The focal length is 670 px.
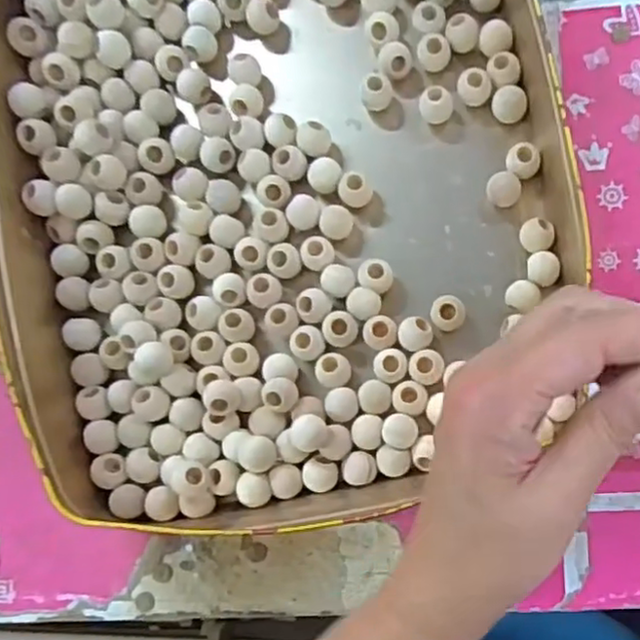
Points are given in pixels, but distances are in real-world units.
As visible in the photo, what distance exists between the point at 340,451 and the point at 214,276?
0.12 m

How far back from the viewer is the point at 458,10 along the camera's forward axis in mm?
415

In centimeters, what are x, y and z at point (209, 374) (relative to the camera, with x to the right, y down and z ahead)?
(-5.8, 3.2, 38.3)

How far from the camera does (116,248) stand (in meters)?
0.41

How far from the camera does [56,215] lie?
1.366 ft

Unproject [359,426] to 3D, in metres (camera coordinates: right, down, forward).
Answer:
(0.023, 0.059, 0.363)

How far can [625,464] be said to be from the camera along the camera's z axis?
34.5 centimetres

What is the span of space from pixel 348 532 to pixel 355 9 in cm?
30.9

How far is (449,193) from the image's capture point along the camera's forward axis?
15.51 inches

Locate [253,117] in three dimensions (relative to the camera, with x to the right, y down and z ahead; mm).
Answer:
(-33, -112, 414)

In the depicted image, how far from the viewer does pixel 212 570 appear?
1.257 feet

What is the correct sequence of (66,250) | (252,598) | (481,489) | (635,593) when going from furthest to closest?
1. (66,250)
2. (252,598)
3. (635,593)
4. (481,489)

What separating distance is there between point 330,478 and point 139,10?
286mm

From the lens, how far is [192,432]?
38.0 cm

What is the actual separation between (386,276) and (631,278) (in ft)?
0.47

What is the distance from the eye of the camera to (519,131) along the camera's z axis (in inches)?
15.55

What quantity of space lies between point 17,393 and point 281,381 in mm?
128

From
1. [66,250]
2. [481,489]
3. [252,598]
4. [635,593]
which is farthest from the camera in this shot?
[66,250]

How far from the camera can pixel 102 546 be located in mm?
398

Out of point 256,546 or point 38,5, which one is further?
point 38,5

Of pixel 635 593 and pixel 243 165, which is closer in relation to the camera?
pixel 635 593

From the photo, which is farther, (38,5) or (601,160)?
(38,5)

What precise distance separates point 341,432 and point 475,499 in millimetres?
149
